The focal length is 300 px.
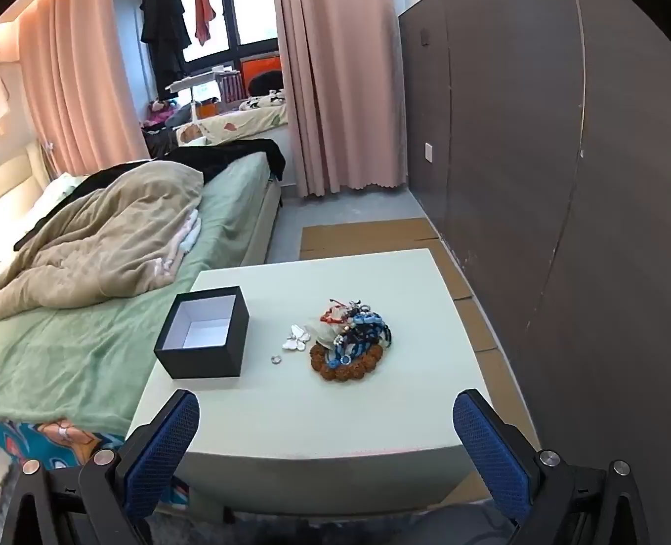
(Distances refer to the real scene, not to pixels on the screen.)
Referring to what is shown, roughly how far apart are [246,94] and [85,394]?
2595 mm

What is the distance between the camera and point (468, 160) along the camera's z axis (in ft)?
3.346

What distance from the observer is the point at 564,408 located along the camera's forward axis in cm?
51.4

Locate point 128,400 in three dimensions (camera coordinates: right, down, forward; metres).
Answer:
(-0.295, 0.174, 0.330)

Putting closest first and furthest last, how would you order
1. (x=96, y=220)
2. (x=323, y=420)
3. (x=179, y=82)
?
(x=323, y=420) < (x=96, y=220) < (x=179, y=82)

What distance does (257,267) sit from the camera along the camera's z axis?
55.7 cm

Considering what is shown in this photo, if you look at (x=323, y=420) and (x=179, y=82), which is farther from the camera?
(x=179, y=82)

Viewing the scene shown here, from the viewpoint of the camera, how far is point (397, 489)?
34.6cm

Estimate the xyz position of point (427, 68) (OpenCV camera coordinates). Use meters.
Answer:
(0.445, -1.000, 1.185)

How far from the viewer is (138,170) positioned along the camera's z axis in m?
0.789

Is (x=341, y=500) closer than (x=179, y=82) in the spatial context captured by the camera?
Yes

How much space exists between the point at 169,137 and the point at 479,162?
185.5 centimetres

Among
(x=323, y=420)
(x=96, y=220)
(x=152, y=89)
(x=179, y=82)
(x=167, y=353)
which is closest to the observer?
(x=323, y=420)

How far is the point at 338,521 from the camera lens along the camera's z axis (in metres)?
0.501

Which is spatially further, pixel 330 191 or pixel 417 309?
pixel 330 191

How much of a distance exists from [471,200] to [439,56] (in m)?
0.667

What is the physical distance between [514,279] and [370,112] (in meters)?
1.298

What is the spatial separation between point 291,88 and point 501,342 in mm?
1598

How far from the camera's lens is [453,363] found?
0.338 m

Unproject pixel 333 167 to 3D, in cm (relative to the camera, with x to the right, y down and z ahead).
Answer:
(-1.0, -64.8, 179.0)

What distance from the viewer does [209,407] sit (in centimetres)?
31.9

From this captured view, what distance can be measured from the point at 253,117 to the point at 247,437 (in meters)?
1.873

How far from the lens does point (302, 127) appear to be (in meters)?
1.629
